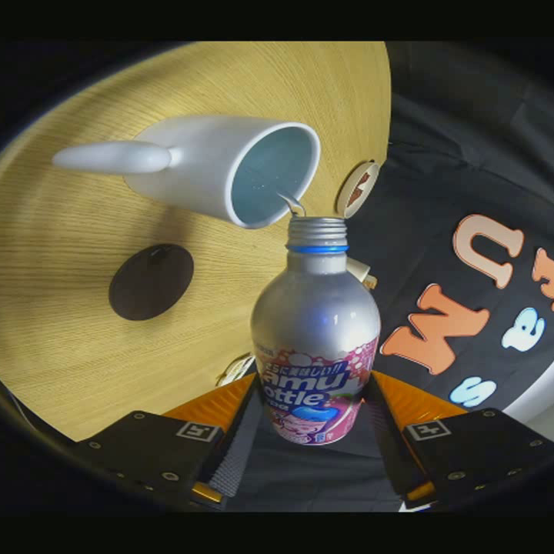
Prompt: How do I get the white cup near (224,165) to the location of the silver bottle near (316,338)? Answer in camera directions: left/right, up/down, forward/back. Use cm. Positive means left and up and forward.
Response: [-3.6, -7.9, 1.6]

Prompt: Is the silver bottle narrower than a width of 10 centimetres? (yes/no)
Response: yes

